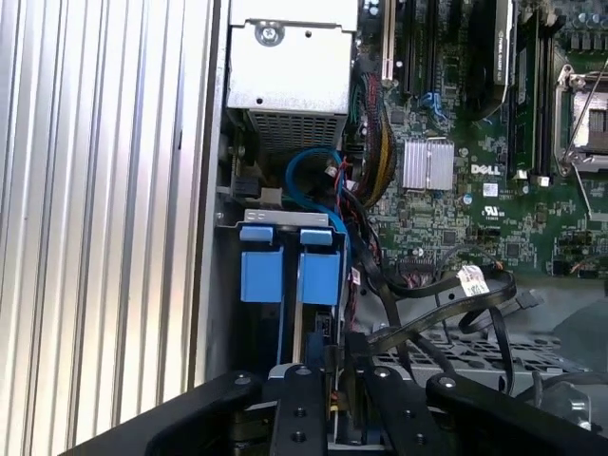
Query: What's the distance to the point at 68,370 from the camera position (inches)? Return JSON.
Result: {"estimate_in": 13.8}
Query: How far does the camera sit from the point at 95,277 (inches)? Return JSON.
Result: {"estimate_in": 13.9}
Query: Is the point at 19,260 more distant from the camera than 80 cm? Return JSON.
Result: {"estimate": false}
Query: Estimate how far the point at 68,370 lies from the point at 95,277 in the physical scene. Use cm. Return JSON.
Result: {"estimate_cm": 9.1}
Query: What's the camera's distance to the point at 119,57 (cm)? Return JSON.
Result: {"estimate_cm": 36.1}
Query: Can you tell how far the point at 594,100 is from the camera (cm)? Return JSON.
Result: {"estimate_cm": 33.5}
